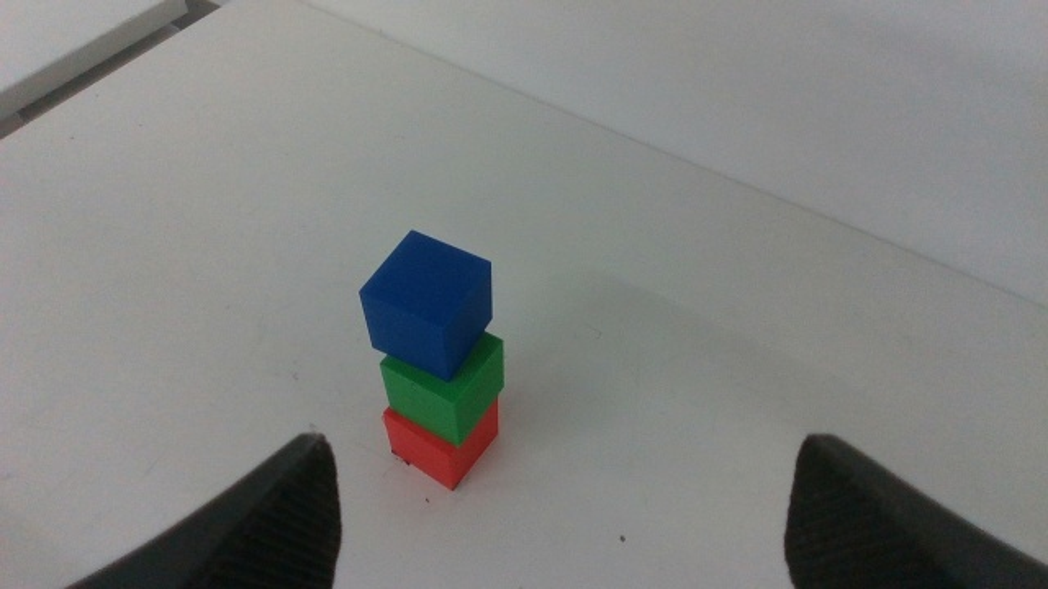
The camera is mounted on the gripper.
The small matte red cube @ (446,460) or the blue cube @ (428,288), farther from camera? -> the small matte red cube
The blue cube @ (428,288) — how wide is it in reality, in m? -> 0.065 meters
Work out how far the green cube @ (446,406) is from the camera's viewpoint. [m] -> 0.394 meters
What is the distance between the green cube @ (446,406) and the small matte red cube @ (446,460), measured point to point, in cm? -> 5.5 centimeters
